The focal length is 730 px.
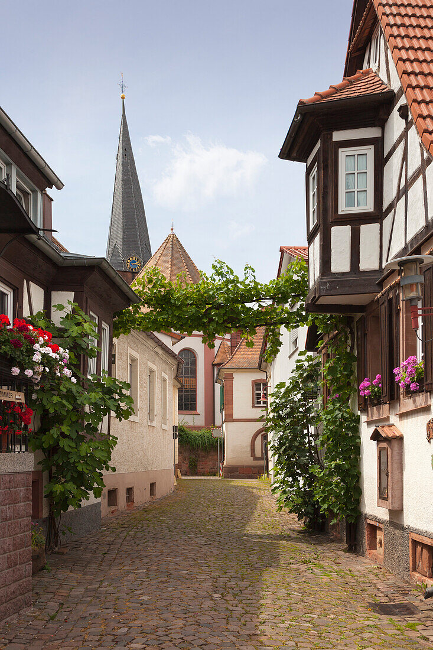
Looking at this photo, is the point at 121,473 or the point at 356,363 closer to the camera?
the point at 356,363

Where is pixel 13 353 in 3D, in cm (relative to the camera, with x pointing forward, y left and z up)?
(779, 217, -31)

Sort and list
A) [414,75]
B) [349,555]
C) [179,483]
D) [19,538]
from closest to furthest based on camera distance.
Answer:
[19,538]
[414,75]
[349,555]
[179,483]

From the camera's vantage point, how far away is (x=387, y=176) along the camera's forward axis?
9375 mm

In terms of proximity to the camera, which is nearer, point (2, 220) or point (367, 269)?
point (2, 220)

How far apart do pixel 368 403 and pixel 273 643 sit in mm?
4846

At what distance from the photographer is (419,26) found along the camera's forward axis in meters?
8.86

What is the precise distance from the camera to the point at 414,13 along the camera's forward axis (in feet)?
29.8

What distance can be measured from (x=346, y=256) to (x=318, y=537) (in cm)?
523

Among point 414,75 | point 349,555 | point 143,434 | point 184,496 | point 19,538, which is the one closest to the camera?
point 19,538

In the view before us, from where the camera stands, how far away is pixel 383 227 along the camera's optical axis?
945 centimetres

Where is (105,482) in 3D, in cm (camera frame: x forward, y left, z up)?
(1502, 229, -324)

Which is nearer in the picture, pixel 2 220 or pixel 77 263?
pixel 2 220

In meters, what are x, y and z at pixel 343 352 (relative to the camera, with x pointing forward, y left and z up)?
(11.04, -1.92, -0.42)

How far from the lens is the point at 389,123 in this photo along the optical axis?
9.34m

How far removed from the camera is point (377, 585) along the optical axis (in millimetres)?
8078

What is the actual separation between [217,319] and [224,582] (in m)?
5.62

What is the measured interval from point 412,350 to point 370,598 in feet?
8.90

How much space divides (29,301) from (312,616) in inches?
233

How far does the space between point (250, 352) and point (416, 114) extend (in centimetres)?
3354

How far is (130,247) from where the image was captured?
57219 mm

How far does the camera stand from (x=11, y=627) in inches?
243

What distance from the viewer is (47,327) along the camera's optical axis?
9.93 m
